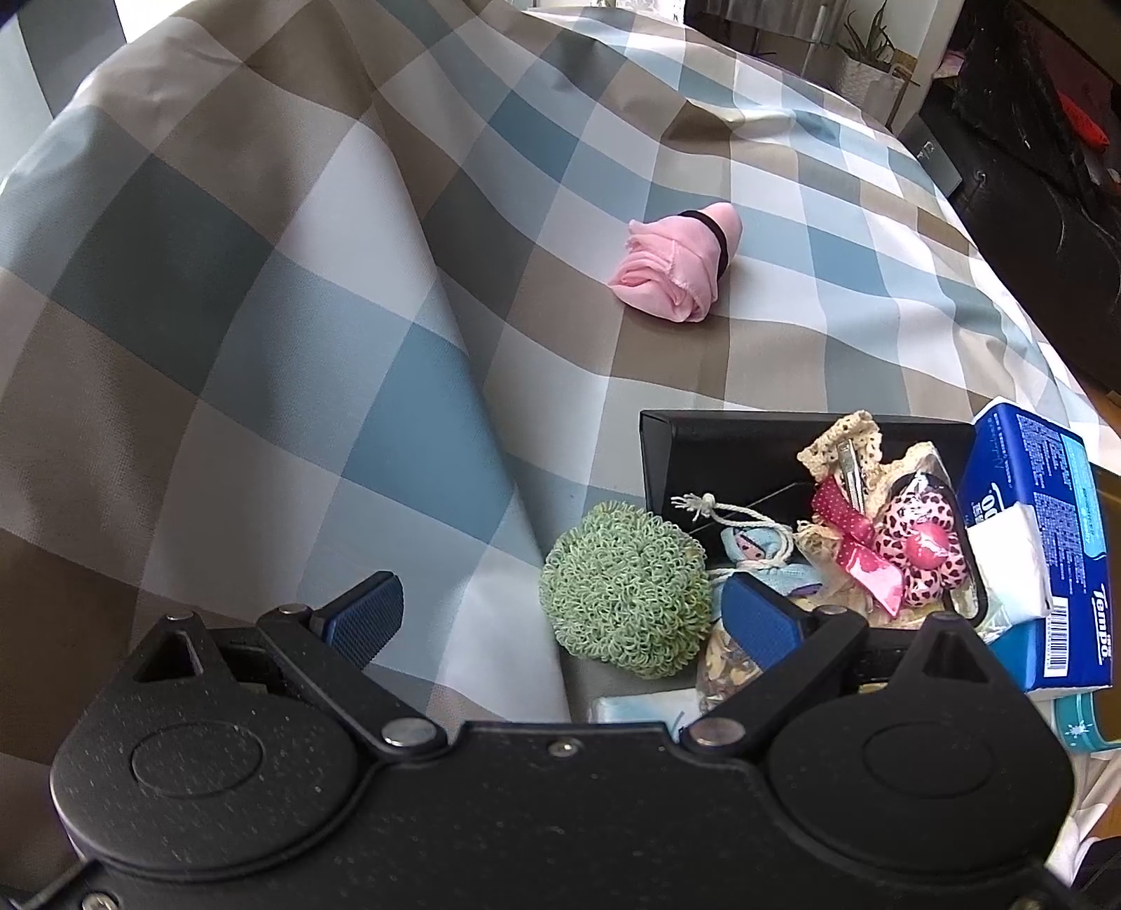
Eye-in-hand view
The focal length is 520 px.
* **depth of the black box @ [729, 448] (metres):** 0.194
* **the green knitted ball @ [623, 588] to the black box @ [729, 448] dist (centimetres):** 7.0
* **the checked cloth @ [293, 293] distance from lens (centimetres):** 16.1
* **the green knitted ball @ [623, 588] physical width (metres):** 0.062
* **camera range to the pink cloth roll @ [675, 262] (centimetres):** 25.3
